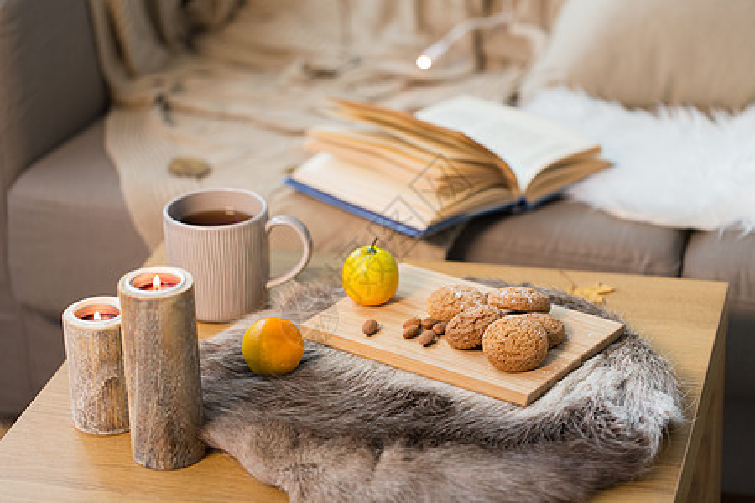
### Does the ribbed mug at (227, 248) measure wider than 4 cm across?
Yep

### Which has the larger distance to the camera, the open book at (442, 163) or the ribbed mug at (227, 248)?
open book

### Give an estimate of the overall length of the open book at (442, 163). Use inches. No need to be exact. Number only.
12

